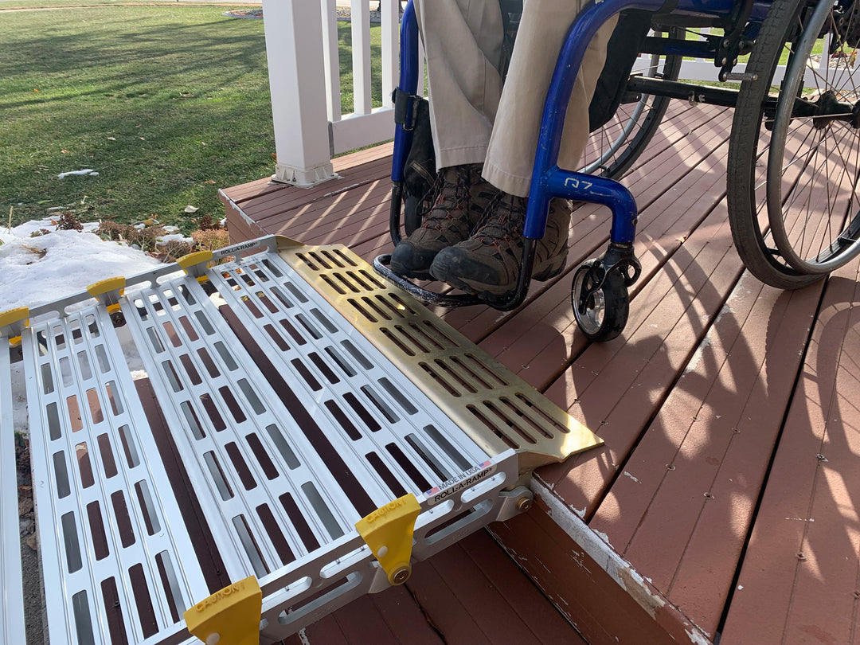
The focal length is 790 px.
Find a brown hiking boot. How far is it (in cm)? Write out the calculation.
Location: (504, 250)
Edge pixels: (440, 279), (569, 219)
Apparent size = √((569 - 440)² + (279 - 219)²) = 142 px
Real size ≈ 22.0 cm
Distance from the camera = focal length · real size / apparent size = 790 · 22.0 / 142 = 122.4 cm
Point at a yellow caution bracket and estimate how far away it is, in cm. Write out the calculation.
Location: (392, 536)
Edge pixels: (391, 583), (395, 500)
Apparent size = √((395 - 391)² + (583 - 500)²) = 83 px
Real size ≈ 9.8 cm
Distance from the camera = focal length · real size / apparent size = 790 · 9.8 / 83 = 93.3 cm
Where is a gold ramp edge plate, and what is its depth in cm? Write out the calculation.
Location: (443, 361)
Edge pixels: (278, 245), (567, 457)
Apparent size = √((567 - 278)² + (457 - 245)²) = 358 px
Real size ≈ 55.1 cm
Distance from the camera = focal length · real size / apparent size = 790 · 55.1 / 358 = 121.6 cm
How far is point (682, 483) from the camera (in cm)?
102.3
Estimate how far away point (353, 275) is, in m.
1.47
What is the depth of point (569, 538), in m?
1.00
